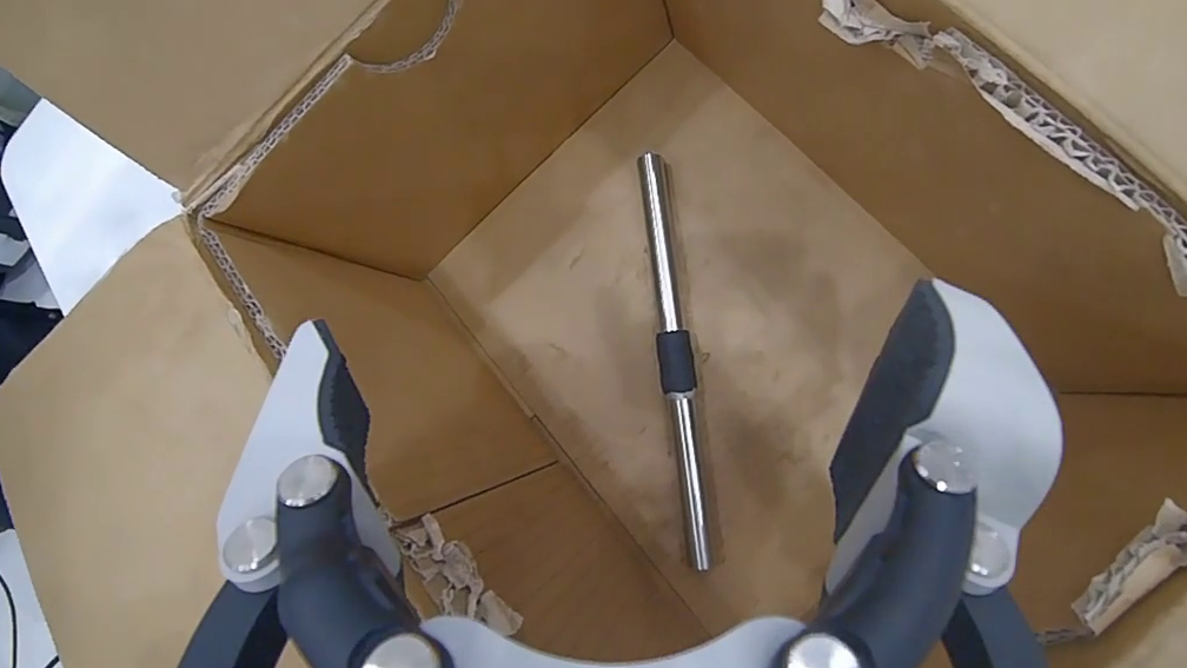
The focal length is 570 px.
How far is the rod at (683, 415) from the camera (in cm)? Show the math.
Real span ~ 23.0 cm
Edge pixels: (646, 153), (705, 570)
Span in the image = sqrt((705 - 646)**2 + (570 - 153)**2) = 421 px
Distance from the camera = focal length * real span / span in the image = 570 * 23.0 / 421 = 31.1 cm
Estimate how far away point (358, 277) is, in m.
0.292
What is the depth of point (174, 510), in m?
0.185
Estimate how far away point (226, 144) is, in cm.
20.9
